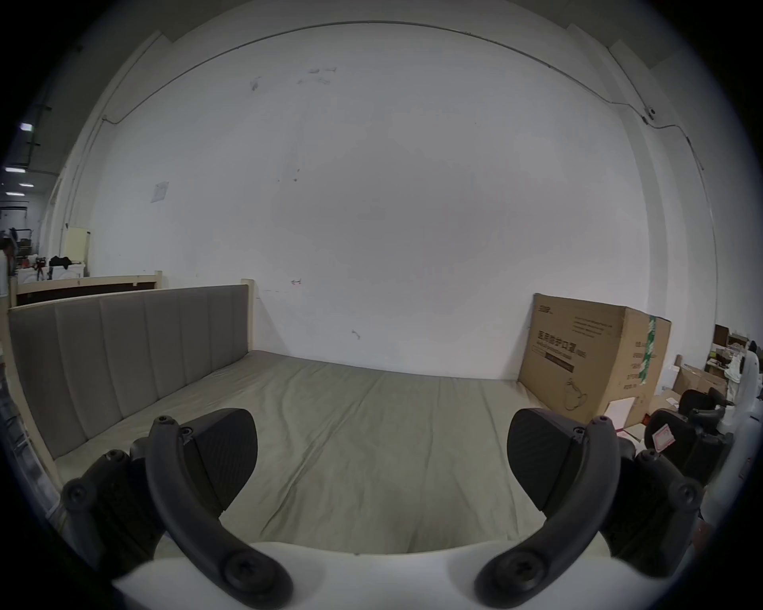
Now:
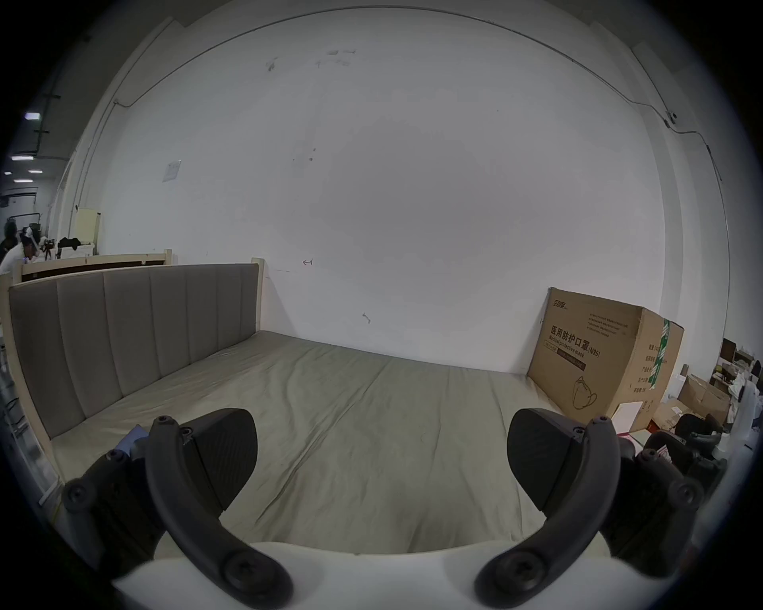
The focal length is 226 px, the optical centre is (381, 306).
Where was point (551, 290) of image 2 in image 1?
[536, 296]
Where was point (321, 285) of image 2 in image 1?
[311, 304]
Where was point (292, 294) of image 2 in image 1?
[283, 313]
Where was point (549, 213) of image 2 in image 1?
[530, 221]
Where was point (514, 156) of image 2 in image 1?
[493, 168]
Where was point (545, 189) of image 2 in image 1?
[526, 197]
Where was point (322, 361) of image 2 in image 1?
[314, 378]
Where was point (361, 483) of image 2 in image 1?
[358, 493]
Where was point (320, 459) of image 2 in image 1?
[317, 472]
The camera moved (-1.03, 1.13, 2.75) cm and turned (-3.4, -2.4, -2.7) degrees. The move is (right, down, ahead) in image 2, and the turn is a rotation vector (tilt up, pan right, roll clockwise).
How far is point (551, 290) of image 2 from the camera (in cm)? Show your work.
Match in image 1: (536, 296)
Lens distortion: too large to triangulate
Estimated depth ≈ 98.4 cm
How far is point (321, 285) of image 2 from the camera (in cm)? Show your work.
Match in image 1: (311, 304)
Lens distortion: small
Without the rotation = (311, 304) rotated by (3.4, 2.4, 2.7) degrees = (322, 288)
Disparity in y = 288 − 285 = 3 px, too small to triangulate
Estimated depth ≈ 108.1 cm
